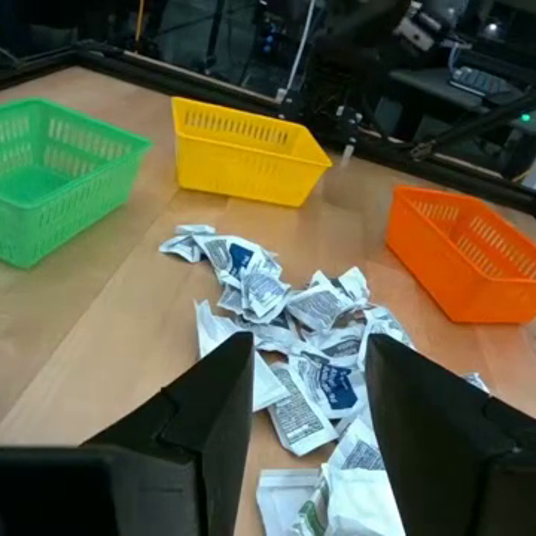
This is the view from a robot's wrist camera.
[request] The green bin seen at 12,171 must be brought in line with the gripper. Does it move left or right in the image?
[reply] right
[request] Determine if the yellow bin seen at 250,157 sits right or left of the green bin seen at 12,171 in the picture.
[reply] right
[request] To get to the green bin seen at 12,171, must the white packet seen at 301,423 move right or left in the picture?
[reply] left
